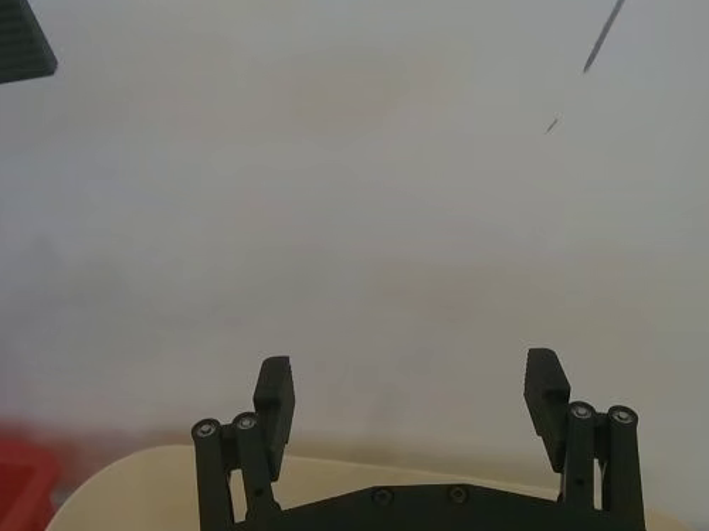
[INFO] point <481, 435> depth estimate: 30.9 centimetres.
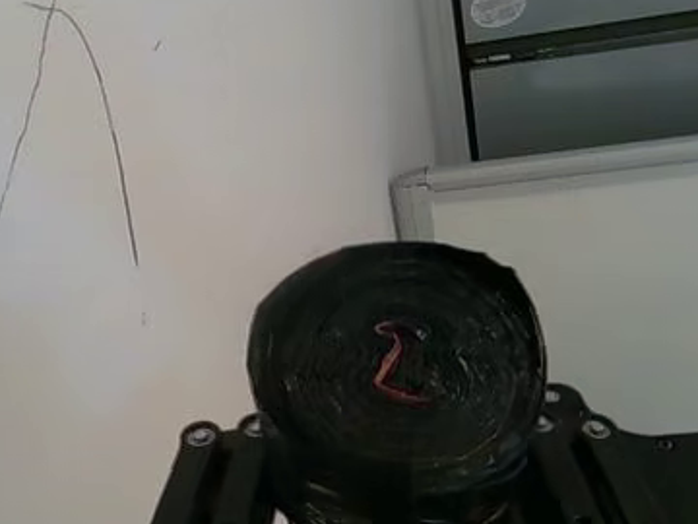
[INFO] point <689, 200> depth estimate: 75.4 centimetres.
